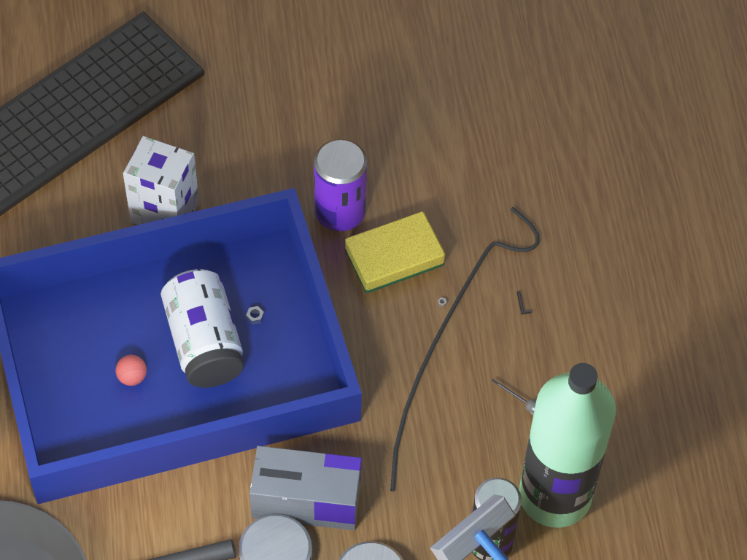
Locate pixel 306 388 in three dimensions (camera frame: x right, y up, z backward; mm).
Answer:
(-83, -133, -2517)

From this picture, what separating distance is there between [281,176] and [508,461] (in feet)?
1.621

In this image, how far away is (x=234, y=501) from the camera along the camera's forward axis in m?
2.444

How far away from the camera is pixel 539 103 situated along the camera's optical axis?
273.8 cm

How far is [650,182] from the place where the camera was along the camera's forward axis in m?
2.679

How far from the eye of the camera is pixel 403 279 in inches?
102.18

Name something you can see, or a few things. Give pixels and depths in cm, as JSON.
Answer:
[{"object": "ball", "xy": [130, 370], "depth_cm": 248.5}, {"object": "bottle", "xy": [566, 447], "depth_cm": 224.4}]

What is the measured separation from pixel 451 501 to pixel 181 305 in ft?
1.323

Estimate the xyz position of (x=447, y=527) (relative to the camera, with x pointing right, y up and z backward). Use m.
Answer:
(0.088, -0.294, -2.432)

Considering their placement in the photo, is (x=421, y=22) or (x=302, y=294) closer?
(x=302, y=294)

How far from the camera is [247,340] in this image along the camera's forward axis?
2548mm

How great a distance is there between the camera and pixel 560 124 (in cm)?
272.2

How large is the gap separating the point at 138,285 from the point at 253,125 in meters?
0.281

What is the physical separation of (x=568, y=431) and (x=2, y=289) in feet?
2.512

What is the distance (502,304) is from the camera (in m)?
2.584

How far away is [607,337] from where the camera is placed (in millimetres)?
2563

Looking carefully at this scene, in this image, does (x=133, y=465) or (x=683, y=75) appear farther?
(x=683, y=75)

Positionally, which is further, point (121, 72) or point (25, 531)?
point (121, 72)
